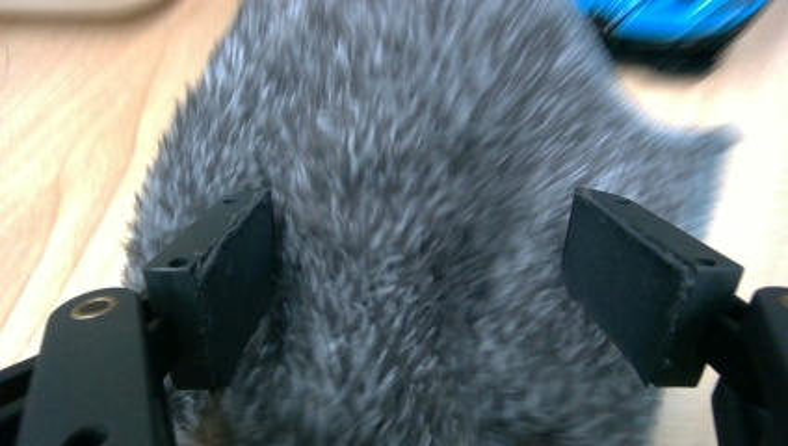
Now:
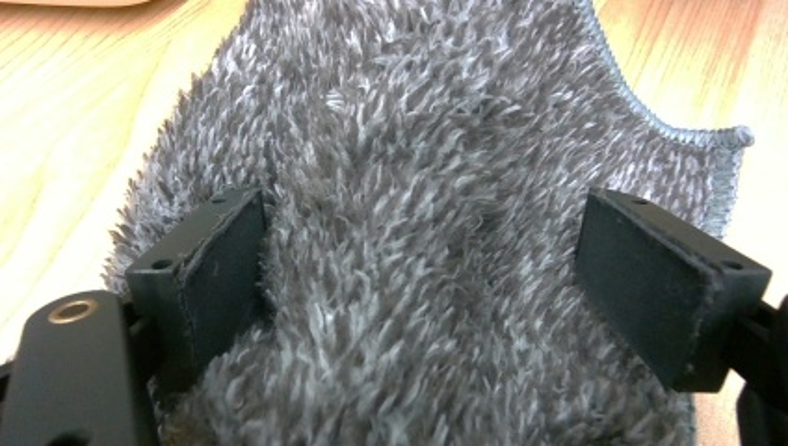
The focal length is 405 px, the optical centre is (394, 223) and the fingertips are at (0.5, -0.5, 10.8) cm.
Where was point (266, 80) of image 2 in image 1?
[253, 82]
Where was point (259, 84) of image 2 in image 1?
[246, 87]
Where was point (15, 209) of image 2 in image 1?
[38, 219]
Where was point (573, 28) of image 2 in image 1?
[555, 38]
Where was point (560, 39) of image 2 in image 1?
[542, 50]
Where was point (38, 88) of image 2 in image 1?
[46, 96]
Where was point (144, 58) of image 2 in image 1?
[142, 63]
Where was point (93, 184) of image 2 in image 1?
[104, 198]
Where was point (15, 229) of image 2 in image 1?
[40, 238]
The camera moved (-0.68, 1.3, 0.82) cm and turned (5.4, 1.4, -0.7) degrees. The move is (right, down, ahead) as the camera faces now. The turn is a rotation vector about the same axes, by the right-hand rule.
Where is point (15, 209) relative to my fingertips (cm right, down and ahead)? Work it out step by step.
In image 1: (38, 219)
Lens distortion: small
Without the rotation = (38, 219) rotated by (-5.4, -1.4, 0.7) degrees = (19, 253)
Shift in y = 253 − 209 = 44 px
Pixels from centre = 253 − 223 = 30 px
Depth = (focal length × move down − pixels from centre × move ahead) ÷ shift = (405 × 1.3 − 30 × 0.82) ÷ 44 = (526.5 − 24.6) ÷ 44 = 501.9 ÷ 44 = 11.4 cm
Right of the camera = (x − centre x) × depth ÷ focal length = (15 − 394) × 11.4 ÷ 405 = -10.7 cm
Down from the camera = (y − centre y) × depth ÷ focal length = (209 − 223) × 11.4 ÷ 405 = -0.4 cm
From the fingertips = (right, down, depth) − fingertips = (-10.7, -0.4, 11.4) − (0.5, -0.5, 10.8) = (-11.2, 0.1, 0.6) cm
Between the fingers? no
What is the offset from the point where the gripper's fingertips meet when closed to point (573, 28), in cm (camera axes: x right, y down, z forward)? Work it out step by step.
In image 1: (555, 38)
Lens distortion: small
Without the rotation = (555, 38) rotated by (-5.4, -1.4, 0.7) degrees = (540, 86)
Shift in y = 86 − 28 = 58 px
Pixels from centre = 86 − 223 = -137 px
Depth = (focal length × move down − pixels from centre × move ahead) ÷ shift = (405 × 1.3 − (-137) × 0.82) ÷ 58 = (526.5 − (-112.34)) ÷ 58 = 638.84 ÷ 58 = 11.0 cm
Right of the camera = (x − centre x) × depth ÷ focal length = (573 − 394) × 11.0 ÷ 405 = 4.9 cm
Down from the camera = (y − centre y) × depth ÷ focal length = (28 − 223) × 11.0 ÷ 405 = -5.3 cm
From the fingertips = (right, down, depth) − fingertips = (4.9, -5.3, 11.0) − (0.5, -0.5, 10.8) = (4.4, -4.8, 0.2) cm
Between the fingers? no
